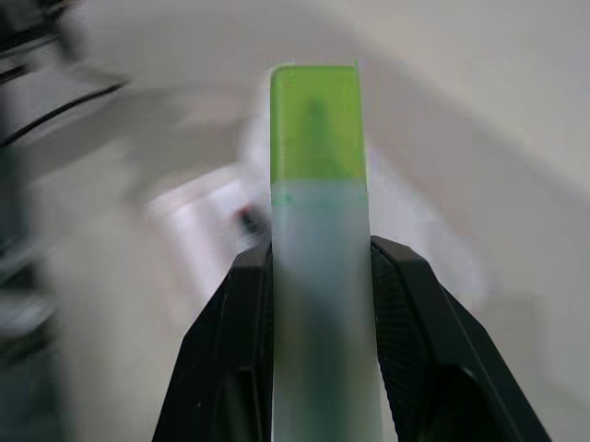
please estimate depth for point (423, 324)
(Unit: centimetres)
About 6.2 cm.

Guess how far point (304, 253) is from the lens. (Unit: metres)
Estimated at 0.086 m.

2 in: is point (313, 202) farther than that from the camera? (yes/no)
Yes.

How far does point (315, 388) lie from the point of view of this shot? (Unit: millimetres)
Roughly 81 mm.

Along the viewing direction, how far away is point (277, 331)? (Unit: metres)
I'd estimate 0.084 m.

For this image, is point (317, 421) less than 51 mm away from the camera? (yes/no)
No.

